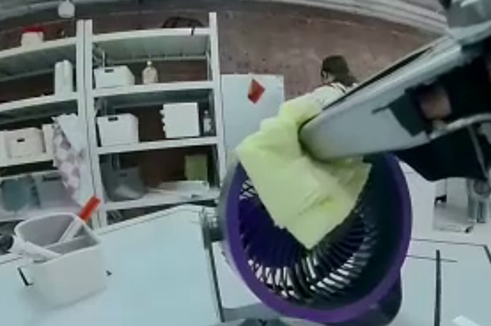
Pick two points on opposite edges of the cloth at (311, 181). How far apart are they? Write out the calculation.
True size ≈ 8.1 cm
Edges: (264, 120), (341, 220)
Size in pixels = sqrt((341 - 264)^2 + (220 - 120)^2) = 126 px
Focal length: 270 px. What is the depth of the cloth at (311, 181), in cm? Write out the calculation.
Distance = focal length * true size / size in pixels = 270 * 8.1 / 126 = 17.4 cm
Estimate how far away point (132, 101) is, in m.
2.189
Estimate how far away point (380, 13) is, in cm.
279.7
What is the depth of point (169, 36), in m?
1.824
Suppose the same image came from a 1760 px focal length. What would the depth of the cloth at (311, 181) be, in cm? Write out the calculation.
Distance = focal length * true size / size in pixels = 1760 * 8.1 / 126 = 113.1 cm
